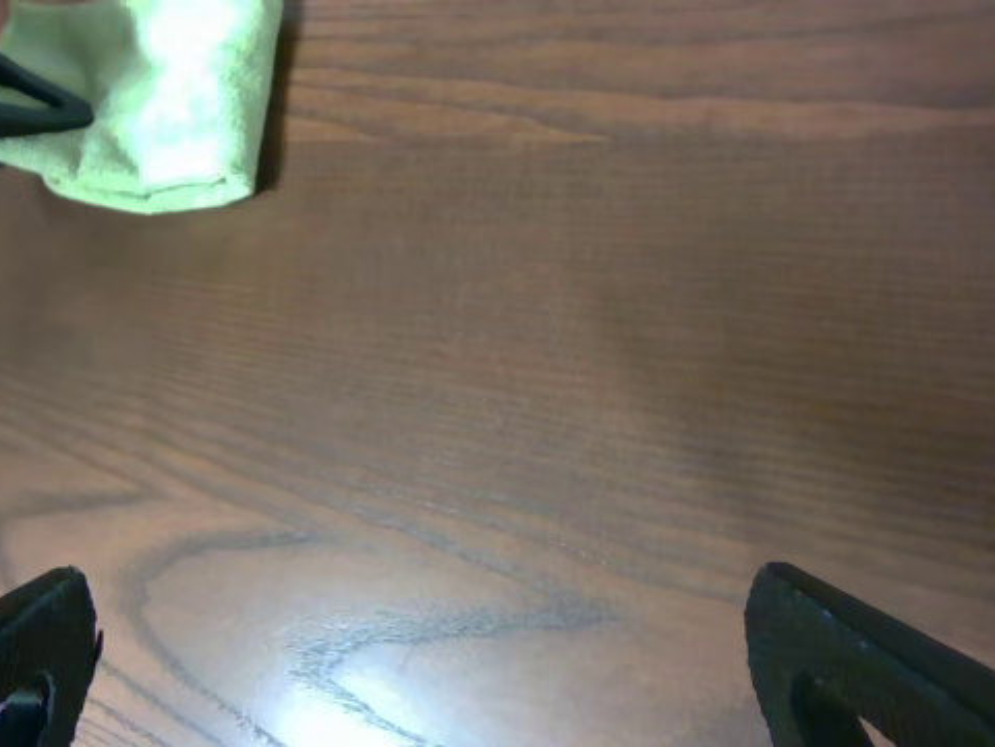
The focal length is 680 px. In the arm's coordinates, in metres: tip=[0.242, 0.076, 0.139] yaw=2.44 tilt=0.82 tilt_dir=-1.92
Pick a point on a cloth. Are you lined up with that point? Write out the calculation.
Cloth: at (164, 61)
Where the gripper would land if lowered vertically: (565, 607)
Error right in the picture ≈ -0.167 m
Error up in the picture ≈ 0.246 m
Picture right, in the arm's axes = (cos(yaw), sin(yaw)) = (cos(2.44), sin(2.44)) = (-0.764, 0.645)
Picture up, in the arm's axes = (-sin(yaw), cos(yaw)) = (-0.645, -0.764)
Move = error right × picture right + error up × picture up = -0.167 × (-0.764, 0.645) + 0.246 × (-0.645, -0.764) = (-0.031, -0.296) m
Target = tip + move = (0.242, 0.076) + (-0.031, -0.296) = (0.211, -0.220) m
Distance to move = √((-0.031)² + (-0.296)²) = 0.298 m
Lined up (within 0.02 m)? 0.298 ≥ 0.02, so no
